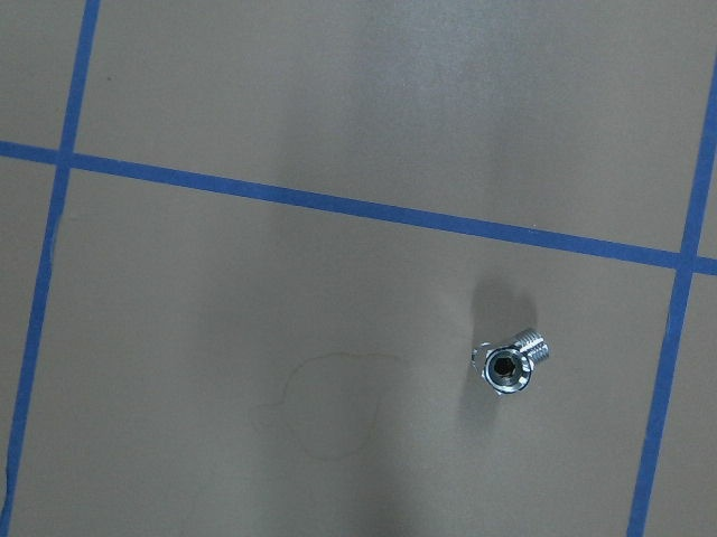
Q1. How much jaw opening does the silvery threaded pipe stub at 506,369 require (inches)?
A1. 1.0 inches

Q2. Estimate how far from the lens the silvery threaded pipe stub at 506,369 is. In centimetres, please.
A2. 28.0 centimetres

